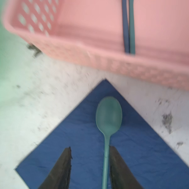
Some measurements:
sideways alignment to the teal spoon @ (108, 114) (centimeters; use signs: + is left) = -3.0
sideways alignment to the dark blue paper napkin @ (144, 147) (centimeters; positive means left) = -8.5
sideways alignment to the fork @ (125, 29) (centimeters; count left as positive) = -6.6
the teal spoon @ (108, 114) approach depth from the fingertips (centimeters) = 6.1
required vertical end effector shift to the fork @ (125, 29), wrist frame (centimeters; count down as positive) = -9.5
